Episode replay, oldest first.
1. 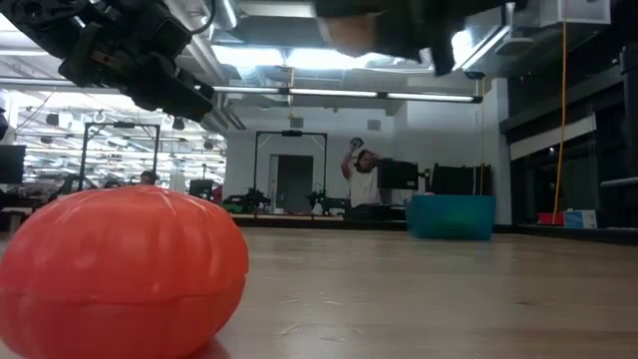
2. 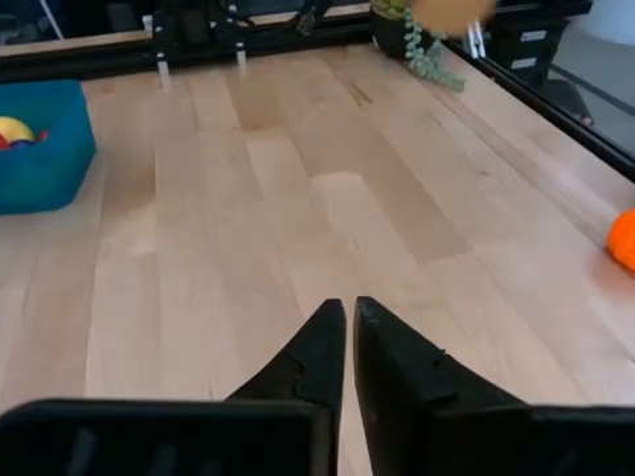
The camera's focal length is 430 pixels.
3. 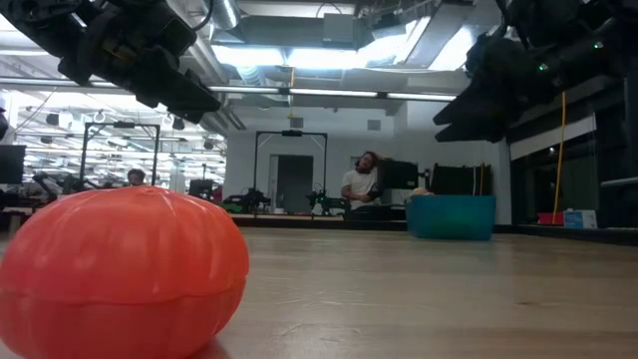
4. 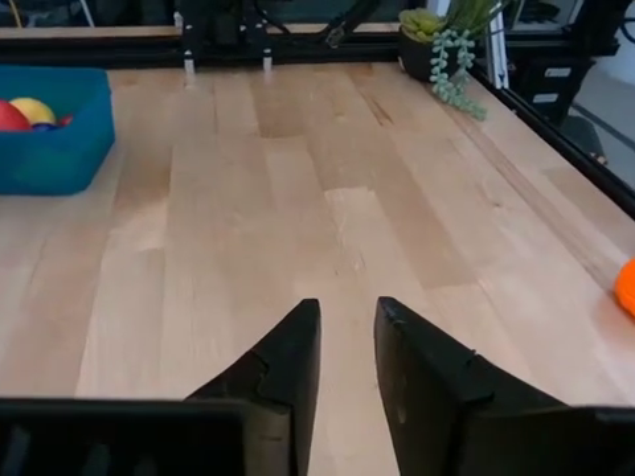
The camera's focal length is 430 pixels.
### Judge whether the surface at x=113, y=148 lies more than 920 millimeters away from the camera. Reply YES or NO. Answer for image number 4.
NO

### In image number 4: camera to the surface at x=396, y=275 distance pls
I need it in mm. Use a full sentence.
Relative to the camera, the surface at x=396, y=275 sits at a depth of 328 millimeters.

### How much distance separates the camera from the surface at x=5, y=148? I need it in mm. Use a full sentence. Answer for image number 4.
The surface at x=5, y=148 appears at a camera distance of 333 millimeters.

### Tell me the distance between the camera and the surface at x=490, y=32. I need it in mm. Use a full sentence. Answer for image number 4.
Measured from the camera, the surface at x=490, y=32 is 580 millimeters away.

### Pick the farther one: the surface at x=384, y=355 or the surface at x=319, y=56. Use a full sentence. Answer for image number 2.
Comparing how far the surface at x=384, y=355 and the surface at x=319, y=56 are from the camera, the farther is the surface at x=319, y=56.

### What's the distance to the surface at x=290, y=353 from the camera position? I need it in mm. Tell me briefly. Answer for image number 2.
The surface at x=290, y=353 is at a depth of 73 millimeters.

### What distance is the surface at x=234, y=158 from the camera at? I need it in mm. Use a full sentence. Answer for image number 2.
Seen from the camera, the surface at x=234, y=158 lies at a depth of 425 millimeters.

